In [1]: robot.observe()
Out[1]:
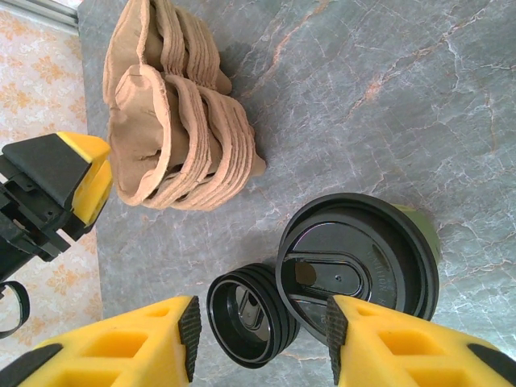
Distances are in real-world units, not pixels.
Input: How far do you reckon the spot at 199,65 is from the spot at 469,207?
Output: Approximately 0.260 metres.
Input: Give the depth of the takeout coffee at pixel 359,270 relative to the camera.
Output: Depth: 0.153 metres.
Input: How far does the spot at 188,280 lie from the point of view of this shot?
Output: It's roughly 0.428 metres from the lens.
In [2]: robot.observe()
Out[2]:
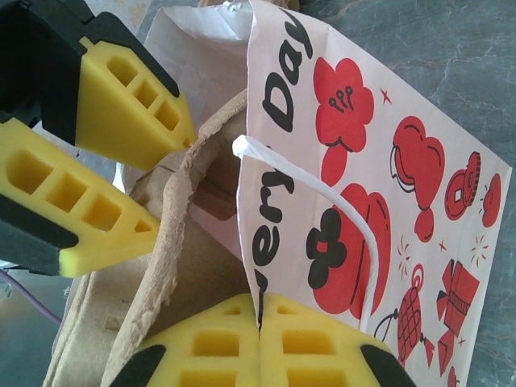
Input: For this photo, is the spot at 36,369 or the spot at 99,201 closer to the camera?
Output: The spot at 99,201 is closer.
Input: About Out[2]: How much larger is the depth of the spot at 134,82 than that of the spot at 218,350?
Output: 0.049 metres.
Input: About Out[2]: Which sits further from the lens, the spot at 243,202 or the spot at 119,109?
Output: Farther: the spot at 119,109
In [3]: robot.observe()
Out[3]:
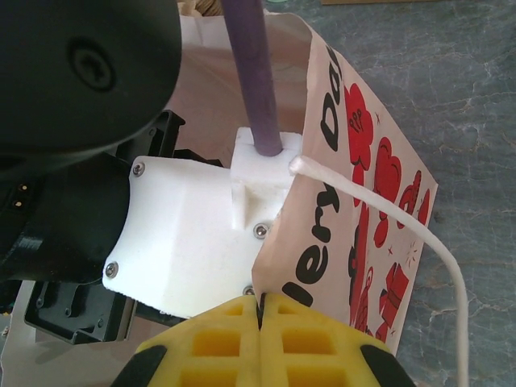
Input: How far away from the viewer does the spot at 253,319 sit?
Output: Maybe 0.073 metres.
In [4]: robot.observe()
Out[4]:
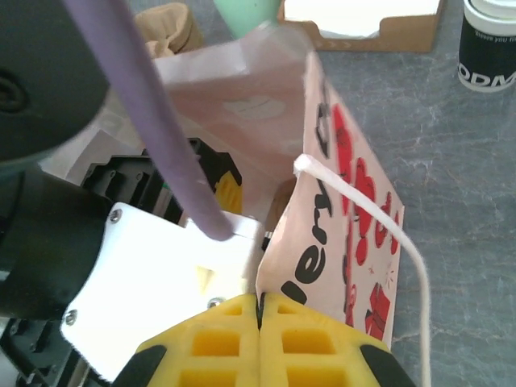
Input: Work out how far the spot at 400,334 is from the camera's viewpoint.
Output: It's 0.302 metres away.
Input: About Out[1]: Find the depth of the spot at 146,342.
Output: Roughly 0.064 metres from the viewpoint.
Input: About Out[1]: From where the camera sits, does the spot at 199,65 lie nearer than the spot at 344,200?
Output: nope
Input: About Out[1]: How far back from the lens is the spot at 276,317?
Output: Roughly 0.276 metres from the viewpoint.
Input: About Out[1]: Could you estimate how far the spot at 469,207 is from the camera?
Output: It's 0.227 metres away.
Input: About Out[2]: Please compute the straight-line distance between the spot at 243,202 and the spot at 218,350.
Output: Around 0.035 metres.
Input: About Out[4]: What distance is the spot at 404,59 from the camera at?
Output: I'd say 0.414 metres.
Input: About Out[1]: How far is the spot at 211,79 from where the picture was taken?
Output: Its depth is about 0.317 metres.
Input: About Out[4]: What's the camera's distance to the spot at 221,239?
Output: 0.100 metres.
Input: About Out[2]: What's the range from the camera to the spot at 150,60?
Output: It's 0.129 metres away.
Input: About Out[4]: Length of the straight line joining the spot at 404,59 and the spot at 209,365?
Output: roughly 0.458 metres
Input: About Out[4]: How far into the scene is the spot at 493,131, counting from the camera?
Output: The spot at 493,131 sits about 0.342 metres away.
